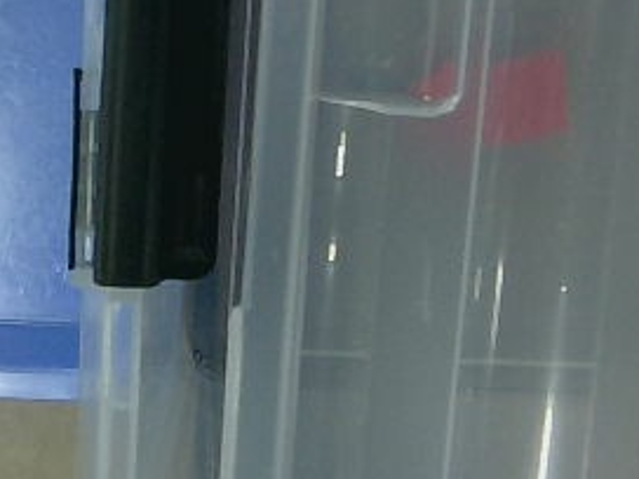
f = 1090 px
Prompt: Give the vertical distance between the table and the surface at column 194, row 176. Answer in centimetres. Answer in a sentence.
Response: Its height is 17 cm.

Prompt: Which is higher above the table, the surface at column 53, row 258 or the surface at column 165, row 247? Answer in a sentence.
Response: The surface at column 165, row 247 is higher.

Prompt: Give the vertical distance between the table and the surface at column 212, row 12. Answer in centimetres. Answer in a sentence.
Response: Its height is 17 cm.

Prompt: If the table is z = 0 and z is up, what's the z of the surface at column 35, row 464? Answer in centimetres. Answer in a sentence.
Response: It's 0 cm up.

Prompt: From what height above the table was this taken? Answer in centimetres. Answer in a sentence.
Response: The camera is at 44 cm.

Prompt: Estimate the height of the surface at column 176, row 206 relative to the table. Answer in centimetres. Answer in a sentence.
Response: It's 17 cm up.

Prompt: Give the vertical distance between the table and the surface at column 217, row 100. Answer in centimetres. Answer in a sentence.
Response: It's 16 cm up.

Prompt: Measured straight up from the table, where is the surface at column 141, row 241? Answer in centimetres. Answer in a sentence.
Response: It's 17 cm up.

